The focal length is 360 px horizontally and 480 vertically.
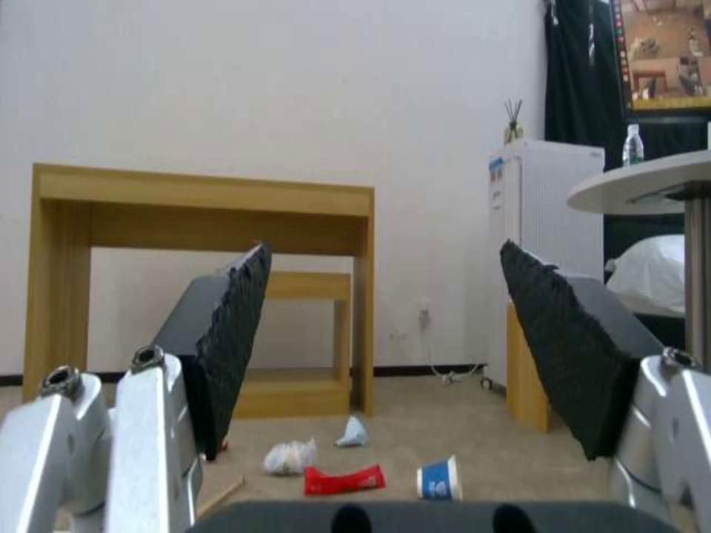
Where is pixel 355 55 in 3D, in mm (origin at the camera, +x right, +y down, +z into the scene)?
(2, -1013, 2254)

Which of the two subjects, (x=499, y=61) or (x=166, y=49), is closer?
(x=166, y=49)

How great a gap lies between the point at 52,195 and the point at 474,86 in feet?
7.741

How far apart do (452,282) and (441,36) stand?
124.3 cm

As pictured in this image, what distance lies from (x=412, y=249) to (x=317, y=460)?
1.357 m

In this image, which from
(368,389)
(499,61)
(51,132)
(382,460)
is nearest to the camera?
(382,460)

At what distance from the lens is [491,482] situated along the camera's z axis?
1.071m

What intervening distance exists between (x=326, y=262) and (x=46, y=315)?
132.5 cm

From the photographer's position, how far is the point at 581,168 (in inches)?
71.52

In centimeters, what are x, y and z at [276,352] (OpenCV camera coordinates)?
(-46.3, 37.7, 210.5)

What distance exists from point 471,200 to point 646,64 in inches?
55.26

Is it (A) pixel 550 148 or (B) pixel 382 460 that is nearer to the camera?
(B) pixel 382 460

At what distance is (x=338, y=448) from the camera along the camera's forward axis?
125.1 centimetres

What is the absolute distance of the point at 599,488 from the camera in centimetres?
104.5

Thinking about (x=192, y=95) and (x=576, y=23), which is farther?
(x=576, y=23)

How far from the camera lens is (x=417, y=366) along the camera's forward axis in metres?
2.275

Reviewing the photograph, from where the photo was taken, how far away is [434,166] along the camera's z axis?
2344 millimetres

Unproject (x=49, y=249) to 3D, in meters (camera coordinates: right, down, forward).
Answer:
(-1.210, -0.054, 1.397)

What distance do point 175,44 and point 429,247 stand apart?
1787 millimetres

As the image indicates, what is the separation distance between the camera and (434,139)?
2.348 metres

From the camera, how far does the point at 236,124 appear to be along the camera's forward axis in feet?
6.919

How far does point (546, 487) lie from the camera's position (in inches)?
41.18

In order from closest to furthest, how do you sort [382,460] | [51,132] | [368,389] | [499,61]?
[382,460] → [368,389] → [51,132] → [499,61]
